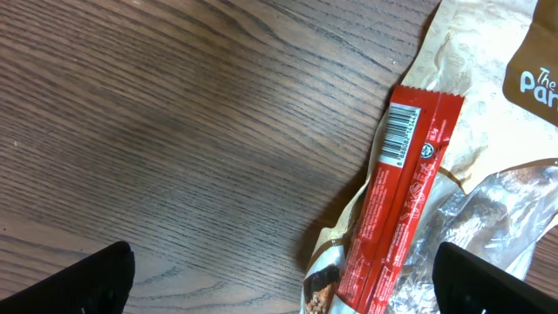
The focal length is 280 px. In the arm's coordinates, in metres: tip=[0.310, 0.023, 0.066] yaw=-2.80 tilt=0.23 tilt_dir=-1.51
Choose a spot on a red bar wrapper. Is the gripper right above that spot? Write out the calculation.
Red bar wrapper: pixel (417, 136)
Where the gripper would land: (270, 185)
Offset right in the picture: about 0.075 m
Offset up in the picture: about 0.032 m
Picture right, in the arm's axes = (cos(yaw), sin(yaw)) = (cos(-2.80), sin(-2.80)) = (-0.942, -0.335)
Picture up, in the arm's axes = (-sin(yaw), cos(yaw)) = (0.335, -0.942)
Move = offset right * picture right + offset up * picture up = 0.075 * (-0.942, -0.335) + 0.032 * (0.335, -0.942) = (-0.060, -0.055) m
New position = tip + move = (0.310, 0.023) + (-0.060, -0.055) = (0.250, -0.032) m
Distance to move = sqrt((-0.060)^2 + (-0.055)^2) = 0.081 m
Lined up (within 0.02 m)? 0.081 >= 0.02, so no
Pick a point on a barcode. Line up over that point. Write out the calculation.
Barcode: pixel (404, 113)
Where the gripper would land: (270, 185)
Offset right in the picture: about 0.070 m
Offset up in the picture: about 0.043 m
Picture right, in the arm's axes = (cos(yaw), sin(yaw)) = (cos(-2.80), sin(-2.80)) = (-0.942, -0.335)
Picture up, in the arm's axes = (-sin(yaw), cos(yaw)) = (0.335, -0.942)
Move = offset right * picture right + offset up * picture up = 0.070 * (-0.942, -0.335) + 0.043 * (0.335, -0.942) = (-0.052, -0.064) m
New position = tip + move = (0.310, 0.023) + (-0.052, -0.064) = (0.258, -0.041) m
Distance to move = sqrt((-0.052)^2 + (-0.064)^2) = 0.082 m
Lined up already (within 0.02 m)? 0.082 >= 0.02, so no
